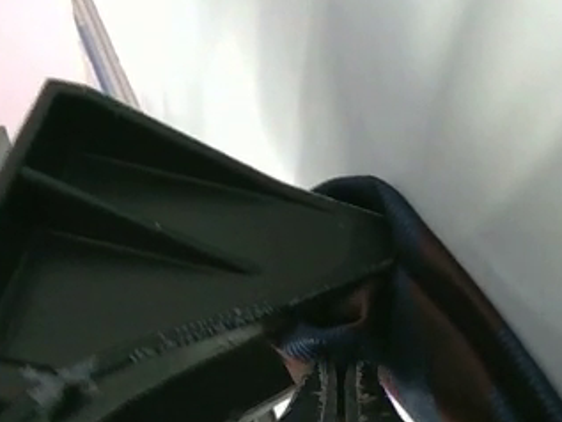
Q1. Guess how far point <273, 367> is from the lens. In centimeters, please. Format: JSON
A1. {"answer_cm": 17.9}

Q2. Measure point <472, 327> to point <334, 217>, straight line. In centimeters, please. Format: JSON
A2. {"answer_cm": 4.0}

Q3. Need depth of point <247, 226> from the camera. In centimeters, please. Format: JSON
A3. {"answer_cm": 15.1}

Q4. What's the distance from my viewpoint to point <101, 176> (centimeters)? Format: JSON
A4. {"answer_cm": 15.4}

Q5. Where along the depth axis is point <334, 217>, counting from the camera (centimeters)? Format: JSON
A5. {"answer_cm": 15.6}

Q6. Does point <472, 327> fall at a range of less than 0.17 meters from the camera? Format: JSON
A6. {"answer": true}

